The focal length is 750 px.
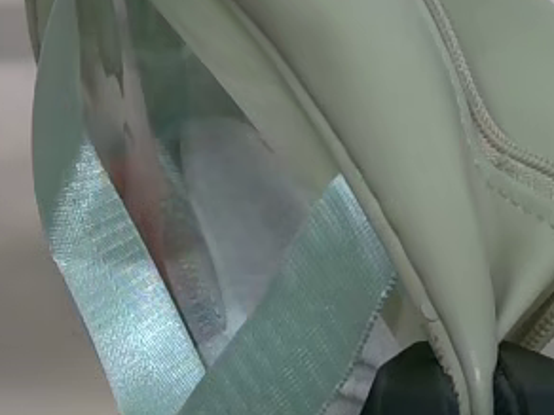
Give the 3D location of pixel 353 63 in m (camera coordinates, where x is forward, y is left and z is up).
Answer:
(0.111, -0.011, 0.021)

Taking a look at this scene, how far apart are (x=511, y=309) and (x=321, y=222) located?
0.095 feet

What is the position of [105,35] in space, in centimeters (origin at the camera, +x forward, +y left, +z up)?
(19.9, 4.1, 4.2)

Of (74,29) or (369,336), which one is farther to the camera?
(74,29)

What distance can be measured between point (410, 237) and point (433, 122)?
0.02m

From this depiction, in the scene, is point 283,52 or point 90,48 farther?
point 90,48

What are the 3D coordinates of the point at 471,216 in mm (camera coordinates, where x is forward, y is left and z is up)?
(94, -25, -1)

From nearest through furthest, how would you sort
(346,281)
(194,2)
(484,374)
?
(484,374)
(346,281)
(194,2)

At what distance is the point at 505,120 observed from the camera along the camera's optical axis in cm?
11.3

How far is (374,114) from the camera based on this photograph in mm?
105

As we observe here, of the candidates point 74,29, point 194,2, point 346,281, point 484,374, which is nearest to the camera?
point 484,374

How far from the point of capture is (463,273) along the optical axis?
87 mm

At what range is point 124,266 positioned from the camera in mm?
194

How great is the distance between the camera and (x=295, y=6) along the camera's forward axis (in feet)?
0.40

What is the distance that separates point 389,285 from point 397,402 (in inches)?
0.97

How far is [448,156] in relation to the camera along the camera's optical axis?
10.0 cm

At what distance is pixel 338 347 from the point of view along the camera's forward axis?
4.07 inches

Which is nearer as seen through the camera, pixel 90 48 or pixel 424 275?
pixel 424 275

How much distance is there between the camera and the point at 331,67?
11.3 centimetres

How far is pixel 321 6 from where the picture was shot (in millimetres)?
120

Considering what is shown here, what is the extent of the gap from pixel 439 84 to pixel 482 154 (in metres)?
0.01

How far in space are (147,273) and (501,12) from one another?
0.10 meters

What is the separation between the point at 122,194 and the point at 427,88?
0.370 feet
